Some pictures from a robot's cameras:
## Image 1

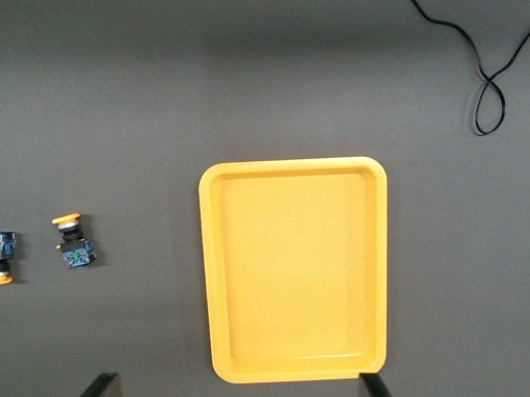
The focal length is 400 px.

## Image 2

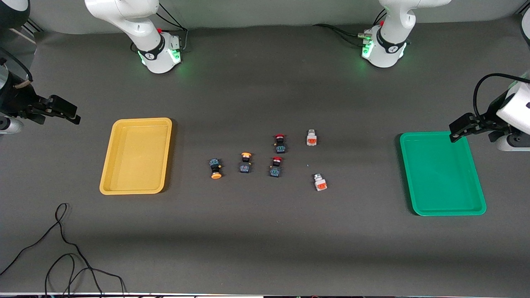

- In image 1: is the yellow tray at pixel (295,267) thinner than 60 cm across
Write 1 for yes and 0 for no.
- 1
